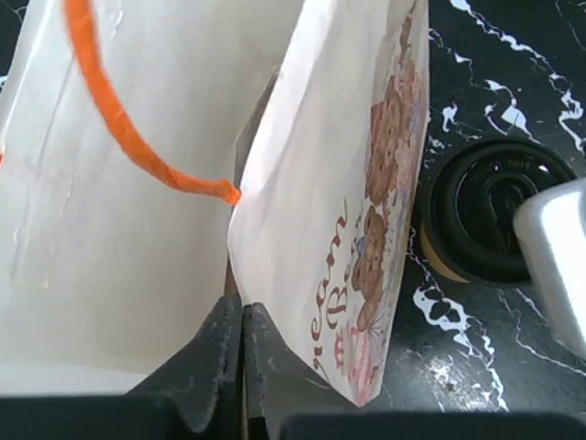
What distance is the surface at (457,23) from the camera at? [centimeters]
45.4 cm
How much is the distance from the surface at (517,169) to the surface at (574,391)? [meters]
0.178 m
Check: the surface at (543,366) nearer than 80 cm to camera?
yes
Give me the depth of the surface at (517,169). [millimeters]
315 mm
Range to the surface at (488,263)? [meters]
0.305 m
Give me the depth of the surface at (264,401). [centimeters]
7.8 cm
